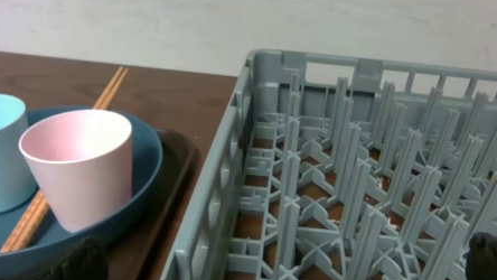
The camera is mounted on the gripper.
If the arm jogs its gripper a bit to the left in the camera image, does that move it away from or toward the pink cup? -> toward
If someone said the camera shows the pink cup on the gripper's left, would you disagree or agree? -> agree
